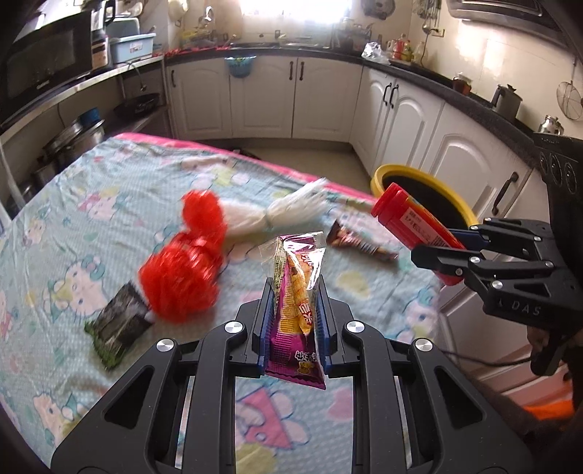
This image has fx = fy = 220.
If I'm looking through this camera, how far away is the snack packet near 296,314? Answer in inches. No need to be exact. Tell me briefly. Answer: Somewhere near 4 in.
What's the camera's distance to the counter near 109,190? Answer in inches. No need to be exact. Tell me briefly. Answer: It's 11 in away.
Which of these is closer to the viewer: point 109,216 or point 445,135? Tell me briefly. Answer: That would be point 109,216.
Which of point 206,279 and point 225,227 is at the greater distance from the camera? Tell me briefly. Answer: That would be point 225,227.
